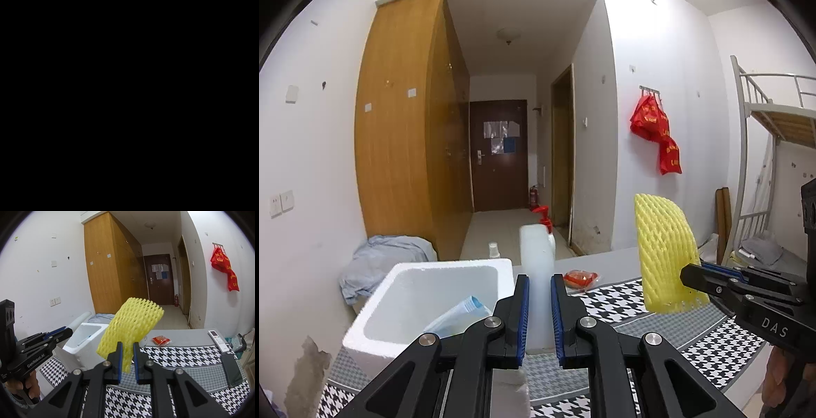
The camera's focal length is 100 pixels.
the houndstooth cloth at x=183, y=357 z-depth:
13 inches.
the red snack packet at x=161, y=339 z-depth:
17 inches.
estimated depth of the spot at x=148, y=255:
124 inches.
